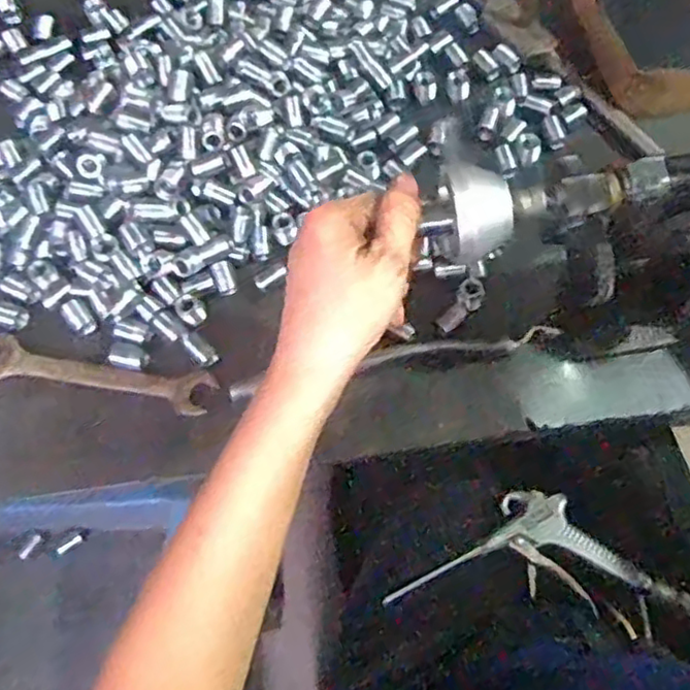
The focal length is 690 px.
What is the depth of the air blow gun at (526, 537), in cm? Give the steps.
Endpoints: (404, 585), (650, 589)
Real size ≈ 20.2 cm
Size in pixels = √((650 − 404)² + (589 − 585)²) = 246 px
Depth = focal length × real size ÷ size in pixels = 690 × 20.2 ÷ 246 = 56.7 cm
